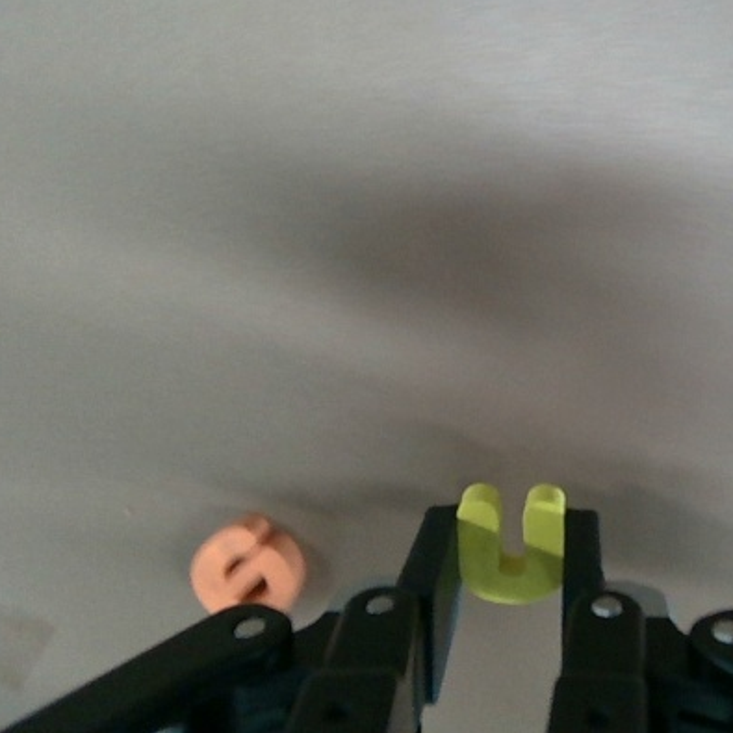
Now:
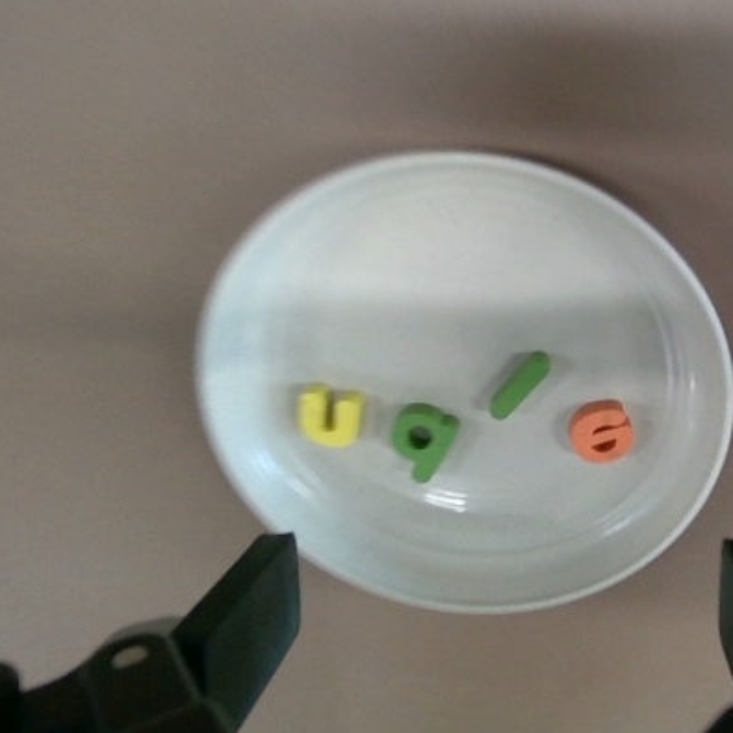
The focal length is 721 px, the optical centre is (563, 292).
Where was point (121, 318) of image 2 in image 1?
out of view
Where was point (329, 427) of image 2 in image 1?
out of view
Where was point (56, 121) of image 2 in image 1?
out of view
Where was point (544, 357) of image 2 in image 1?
out of view
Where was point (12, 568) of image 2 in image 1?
out of view
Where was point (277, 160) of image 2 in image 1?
out of view
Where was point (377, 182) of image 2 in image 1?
out of view
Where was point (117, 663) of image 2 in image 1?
on the gripper
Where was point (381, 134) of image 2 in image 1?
out of view
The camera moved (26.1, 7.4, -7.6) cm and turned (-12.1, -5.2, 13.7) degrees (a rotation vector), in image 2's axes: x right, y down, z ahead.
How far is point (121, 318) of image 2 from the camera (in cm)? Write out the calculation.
Match in image 1: out of view, so can't triangulate
Estimated depth ≈ 29.0 cm
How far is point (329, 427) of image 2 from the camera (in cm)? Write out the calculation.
Match in image 1: out of view, so can't triangulate
Estimated depth ≈ 29.7 cm
